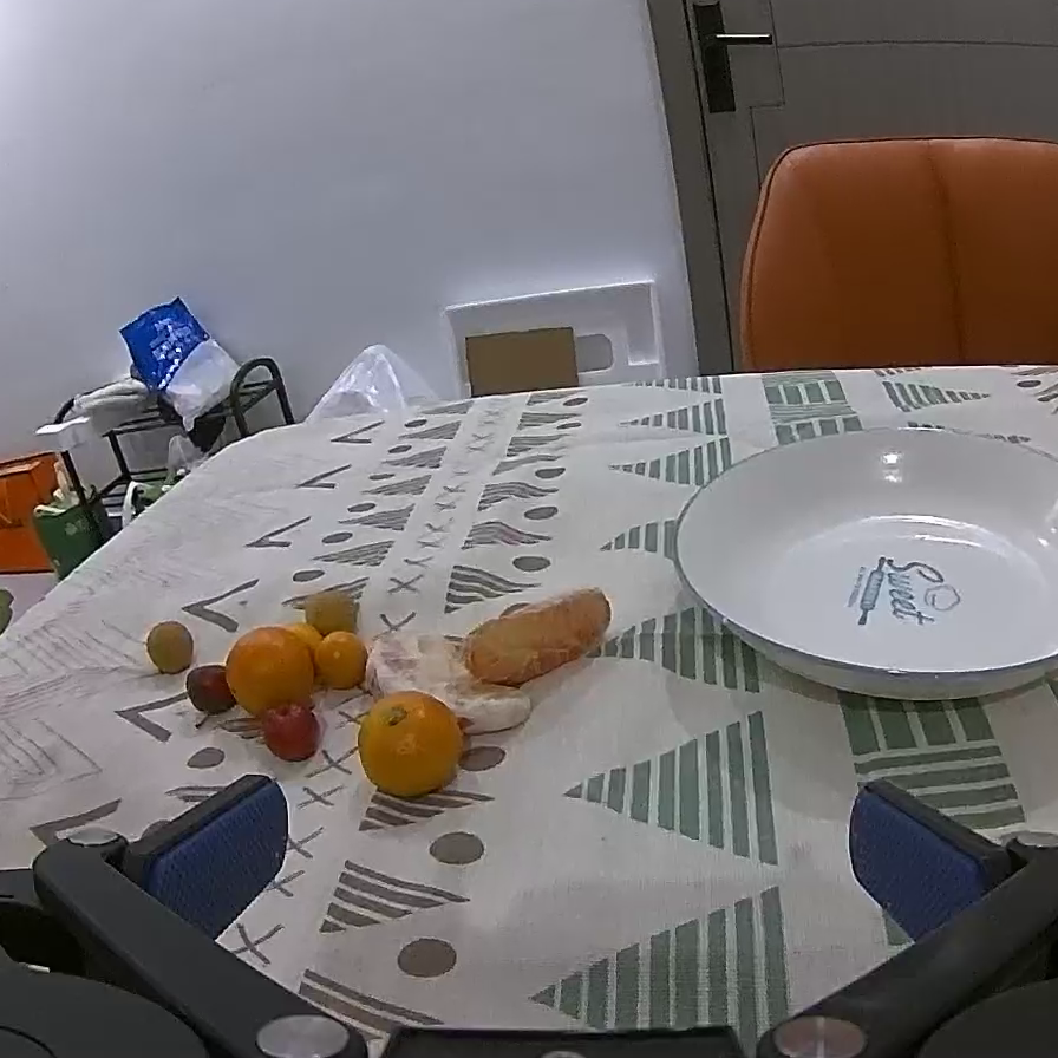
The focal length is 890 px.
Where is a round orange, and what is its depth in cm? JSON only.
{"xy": [410, 740], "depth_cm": 31.6}
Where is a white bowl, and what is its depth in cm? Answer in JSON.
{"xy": [915, 565], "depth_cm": 39.3}
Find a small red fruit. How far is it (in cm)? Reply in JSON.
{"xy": [292, 730], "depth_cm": 35.3}
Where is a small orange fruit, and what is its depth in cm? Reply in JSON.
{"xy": [338, 654], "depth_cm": 39.2}
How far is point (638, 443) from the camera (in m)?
0.564
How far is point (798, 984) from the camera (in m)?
0.229
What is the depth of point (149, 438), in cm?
211.8
